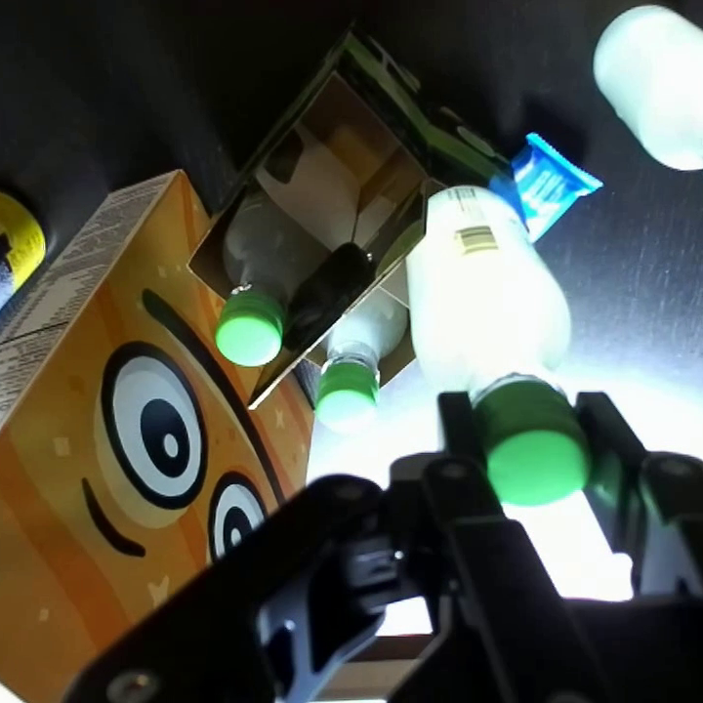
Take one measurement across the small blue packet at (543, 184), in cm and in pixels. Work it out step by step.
Physical span ≈ 4.3 cm
Opposite edges: (518, 154), (565, 211)
Apparent span = √((565 − 518)² + (211 − 154)²) = 74 px
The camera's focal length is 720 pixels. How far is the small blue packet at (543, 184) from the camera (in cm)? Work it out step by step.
Depth = focal length × physical span ÷ apparent span = 720 × 4.3 ÷ 74 = 41.8 cm
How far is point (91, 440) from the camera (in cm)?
26.3
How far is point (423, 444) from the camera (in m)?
0.527
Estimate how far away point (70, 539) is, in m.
0.238
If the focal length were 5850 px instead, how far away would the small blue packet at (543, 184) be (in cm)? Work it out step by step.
Depth = focal length × physical span ÷ apparent span = 5850 × 4.3 ÷ 74 = 339.9 cm
